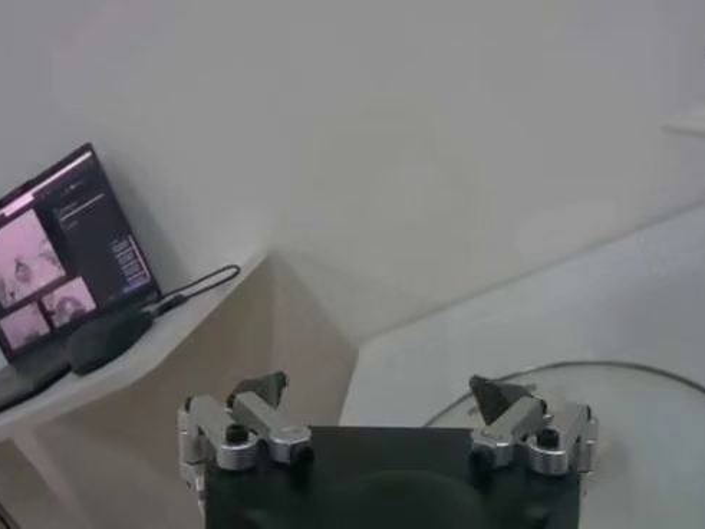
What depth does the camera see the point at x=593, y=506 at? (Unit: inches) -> 12.1 inches.
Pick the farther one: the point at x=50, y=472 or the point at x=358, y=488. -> The point at x=50, y=472.
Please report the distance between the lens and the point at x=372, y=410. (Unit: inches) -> 21.5 inches.
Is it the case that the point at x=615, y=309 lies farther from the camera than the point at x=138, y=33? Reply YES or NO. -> NO.
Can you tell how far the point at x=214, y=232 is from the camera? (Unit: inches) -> 28.9 inches.
